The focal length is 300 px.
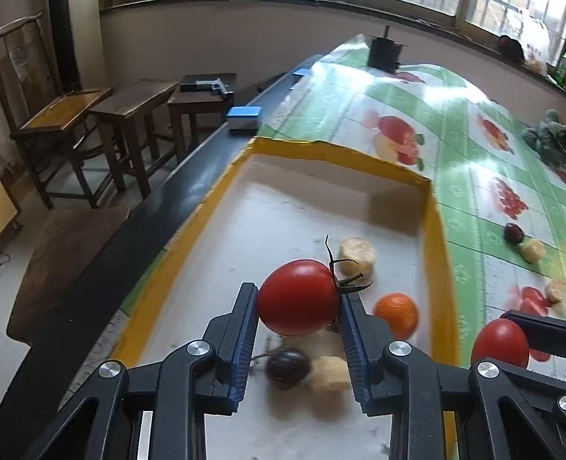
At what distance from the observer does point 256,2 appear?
1.088 metres

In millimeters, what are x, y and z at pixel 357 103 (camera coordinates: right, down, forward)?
(101, -173, 373)

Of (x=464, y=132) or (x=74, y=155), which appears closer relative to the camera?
(x=464, y=132)

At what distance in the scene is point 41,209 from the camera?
119.8cm

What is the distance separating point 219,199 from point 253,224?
1.43 inches

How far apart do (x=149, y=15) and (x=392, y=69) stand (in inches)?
59.12

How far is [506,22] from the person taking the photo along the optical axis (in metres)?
0.906

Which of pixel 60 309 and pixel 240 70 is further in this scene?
pixel 240 70

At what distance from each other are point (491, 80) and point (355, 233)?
1.319 m

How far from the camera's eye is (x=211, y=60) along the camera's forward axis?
1.339m

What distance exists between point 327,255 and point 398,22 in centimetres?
124.8

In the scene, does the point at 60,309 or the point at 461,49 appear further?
the point at 461,49

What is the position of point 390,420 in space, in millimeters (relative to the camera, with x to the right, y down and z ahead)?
(68, 126, 158)

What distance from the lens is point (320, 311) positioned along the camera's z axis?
0.105m

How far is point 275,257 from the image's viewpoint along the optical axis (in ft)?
0.780

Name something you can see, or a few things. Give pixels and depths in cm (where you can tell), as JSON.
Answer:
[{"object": "black box", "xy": [382, 51], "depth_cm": 43.8}, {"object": "red tomato", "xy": [298, 298], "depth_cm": 10.4}, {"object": "yellow-rimmed tray", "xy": [439, 245], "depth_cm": 21.7}, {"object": "leafy vegetable", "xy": [555, 139]}]

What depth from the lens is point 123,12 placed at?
1209 millimetres

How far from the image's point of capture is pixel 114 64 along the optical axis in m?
1.434
